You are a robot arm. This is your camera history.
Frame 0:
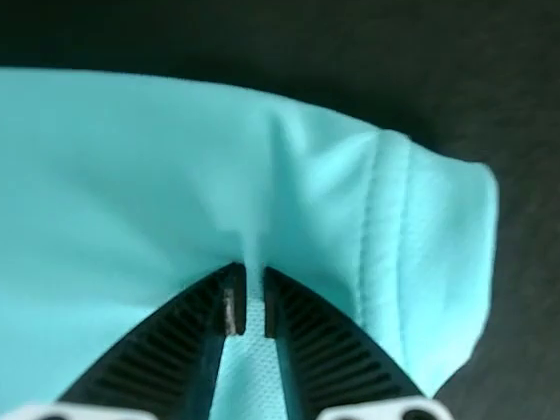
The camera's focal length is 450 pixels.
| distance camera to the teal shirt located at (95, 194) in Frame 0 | 5.0 inches |
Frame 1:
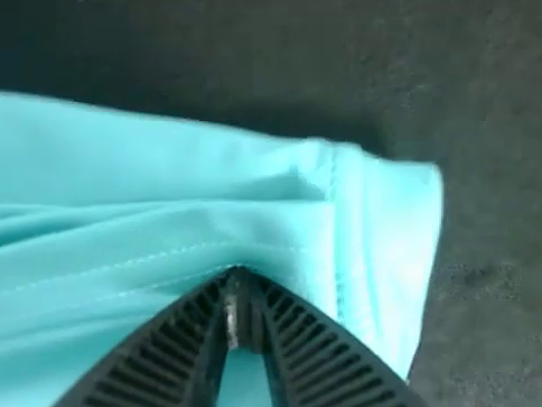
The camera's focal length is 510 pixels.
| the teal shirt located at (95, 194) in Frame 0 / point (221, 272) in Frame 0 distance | 1.7 inches |
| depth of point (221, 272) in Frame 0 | 4.9 inches |
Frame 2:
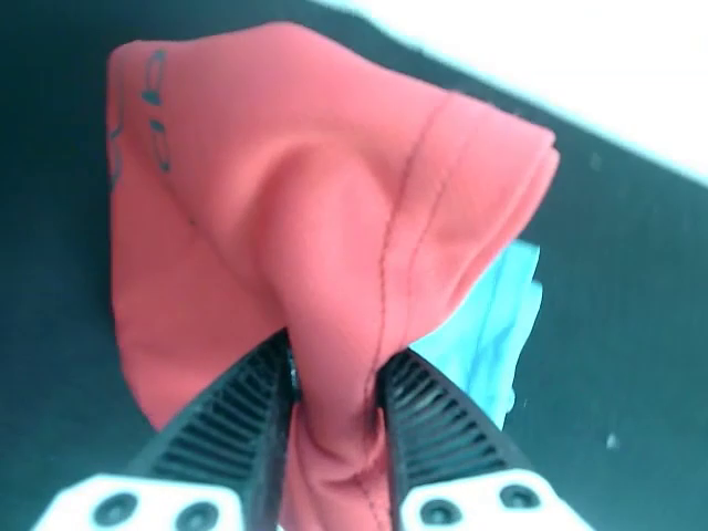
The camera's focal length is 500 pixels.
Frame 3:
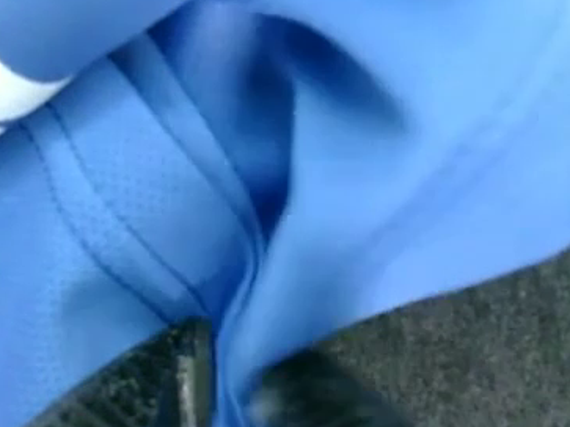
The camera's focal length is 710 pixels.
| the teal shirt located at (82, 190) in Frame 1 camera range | 5.2 inches |
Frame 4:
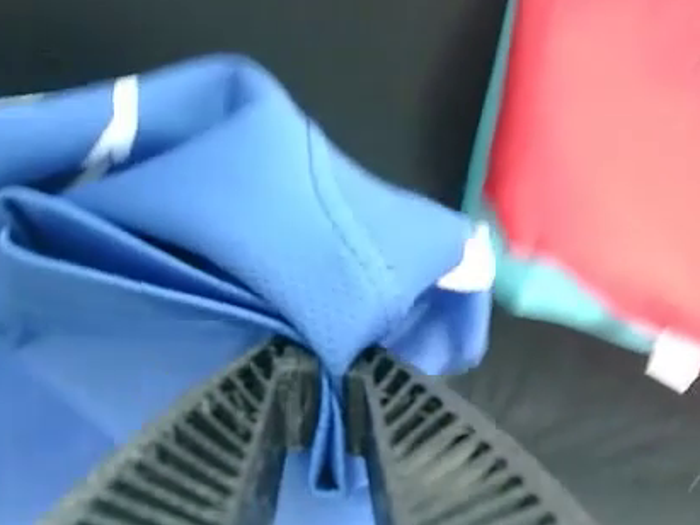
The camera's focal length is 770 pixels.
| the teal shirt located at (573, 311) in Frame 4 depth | 11.5 inches |
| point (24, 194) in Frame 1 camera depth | 5.1 inches |
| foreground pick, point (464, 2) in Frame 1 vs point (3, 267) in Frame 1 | point (3, 267) in Frame 1 |
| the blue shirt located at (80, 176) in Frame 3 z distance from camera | 5.0 inches |
